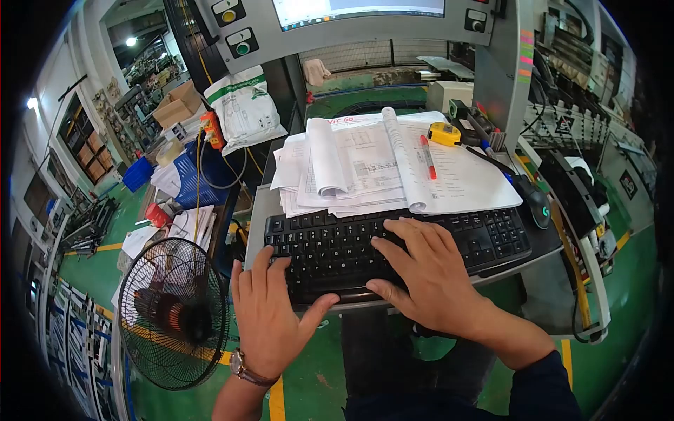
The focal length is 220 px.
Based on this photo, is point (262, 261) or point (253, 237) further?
point (253, 237)

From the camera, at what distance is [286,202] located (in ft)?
1.197

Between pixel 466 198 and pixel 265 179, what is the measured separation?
0.406 meters

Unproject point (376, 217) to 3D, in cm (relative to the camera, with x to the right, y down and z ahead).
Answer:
(5.1, 0.8, 32.6)

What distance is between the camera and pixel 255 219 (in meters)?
0.385

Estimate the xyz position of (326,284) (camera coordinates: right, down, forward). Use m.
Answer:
(-0.022, 0.099, 0.287)

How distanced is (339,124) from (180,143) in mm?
702

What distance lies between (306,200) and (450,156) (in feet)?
0.957

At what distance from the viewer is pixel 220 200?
0.860 m

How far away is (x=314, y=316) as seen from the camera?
0.803ft

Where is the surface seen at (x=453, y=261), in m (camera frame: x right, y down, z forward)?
(0.133, 0.059, 0.231)

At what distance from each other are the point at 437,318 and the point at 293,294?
19.3 cm

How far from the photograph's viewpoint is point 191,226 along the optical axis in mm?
770

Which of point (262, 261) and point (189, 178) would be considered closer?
point (262, 261)

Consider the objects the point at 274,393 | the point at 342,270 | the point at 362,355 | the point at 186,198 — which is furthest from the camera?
the point at 274,393

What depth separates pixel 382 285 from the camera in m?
0.250

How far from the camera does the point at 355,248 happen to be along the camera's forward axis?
0.303 meters

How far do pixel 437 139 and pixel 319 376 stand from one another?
4.447ft

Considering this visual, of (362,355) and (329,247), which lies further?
(362,355)

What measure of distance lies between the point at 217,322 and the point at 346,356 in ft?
1.302

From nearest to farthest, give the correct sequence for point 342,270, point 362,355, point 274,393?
point 342,270 < point 362,355 < point 274,393

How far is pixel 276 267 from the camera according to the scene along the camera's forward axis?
0.254 metres

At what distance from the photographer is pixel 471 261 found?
0.858 ft
